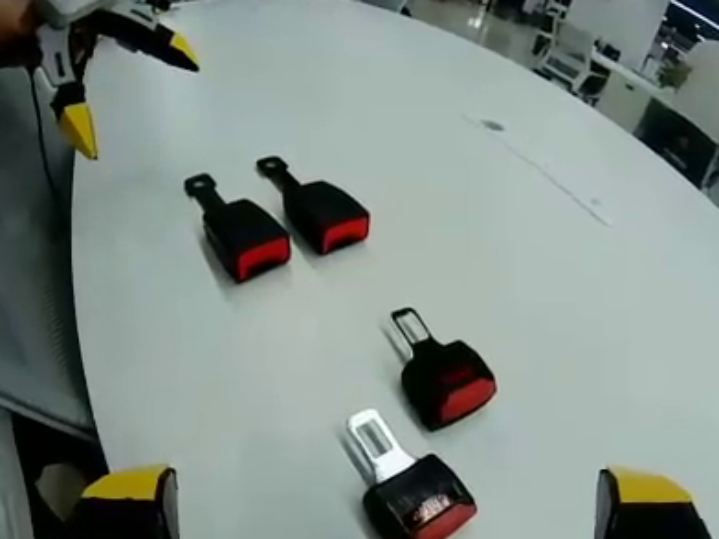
Question: From where the camera is, is the spot at pixel (191, 422) the more distant one compared to the spot at pixel (521, 418)?
Answer: No.

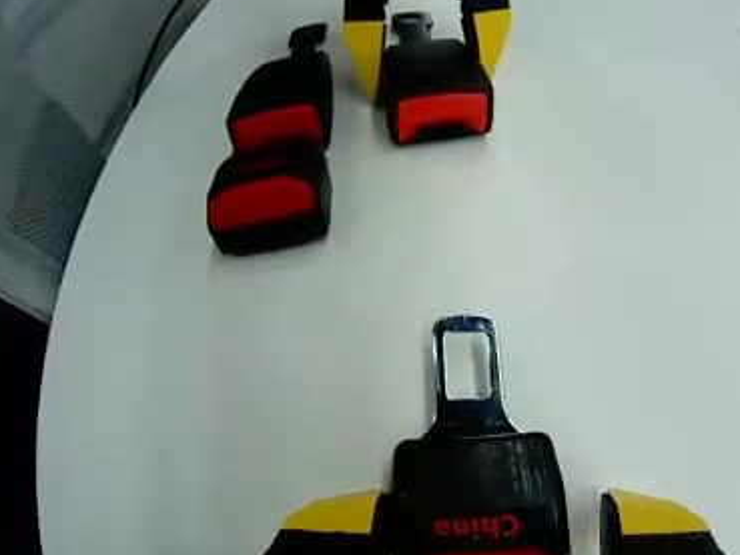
Question: From where the camera is, is the spot at pixel (167, 93) the more distant one compared to the spot at pixel (305, 409)?
Answer: Yes.

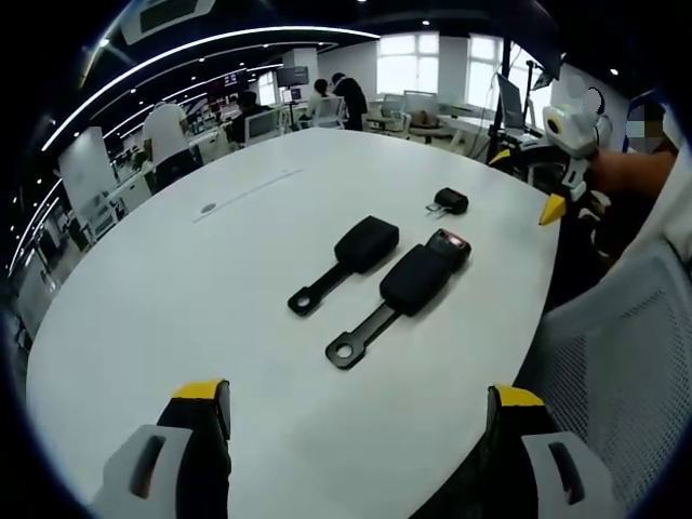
Question: From where the camera is, is the spot at pixel (254, 122) the more distant one compared to the spot at pixel (497, 345)?
Answer: Yes.

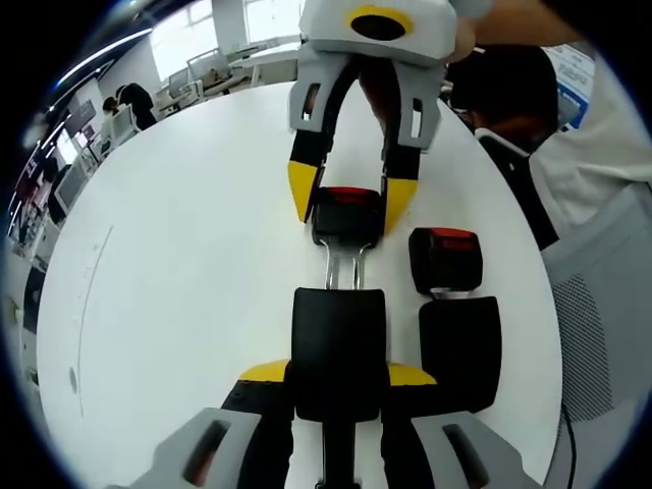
Question: From where the camera is, is the spot at pixel (220, 255) the more distant one compared to the spot at pixel (184, 172)?
Answer: No.

